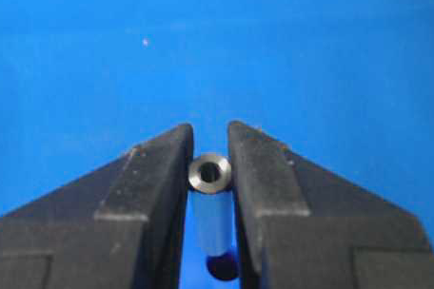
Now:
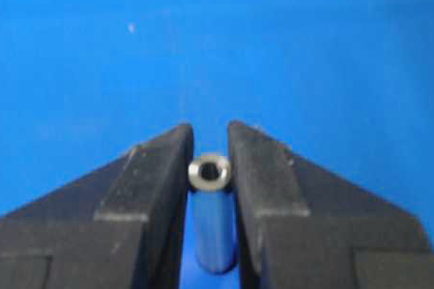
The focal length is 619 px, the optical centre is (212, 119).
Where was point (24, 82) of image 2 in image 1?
[52, 99]
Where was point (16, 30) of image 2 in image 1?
[44, 50]
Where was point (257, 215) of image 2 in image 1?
on the gripper
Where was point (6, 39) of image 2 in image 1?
[34, 58]
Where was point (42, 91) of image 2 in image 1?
[69, 108]
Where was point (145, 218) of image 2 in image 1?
on the gripper
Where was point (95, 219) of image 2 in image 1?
on the gripper
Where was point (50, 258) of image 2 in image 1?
on the gripper
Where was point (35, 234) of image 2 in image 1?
on the gripper
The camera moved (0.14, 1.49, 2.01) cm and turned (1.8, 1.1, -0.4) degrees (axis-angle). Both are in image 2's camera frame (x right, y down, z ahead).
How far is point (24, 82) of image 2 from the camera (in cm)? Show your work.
In image 1: (52, 99)
Lens distortion: small
Without the rotation = (52, 99) rotated by (-1.8, -1.1, 0.4) degrees = (39, 117)
Disparity in y = 117 − 82 = 35 px
Pixels from centre = 117 − 119 = -2 px
Depth = (focal length × move down − pixels from centre × move ahead) / disparity = (619 × 1.49 − (-2) × 2.01) / 35 = (922.31 − (-4.02)) / 35 = 926.33 / 35 = 26.5 cm
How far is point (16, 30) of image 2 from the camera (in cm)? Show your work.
In image 1: (44, 50)
Lens distortion: small
Without the rotation = (44, 50) rotated by (-1.8, -1.1, 0.4) degrees = (32, 68)
Disparity in y = 68 − 30 = 38 px
Pixels from centre = 68 − 119 = -51 px
Depth = (focal length × move down − pixels from centre × move ahead) / disparity = (619 × 1.49 − (-51) × 2.01) / 38 = (922.31 − (-102.51)) / 38 = 1024.82 / 38 = 27.0 cm
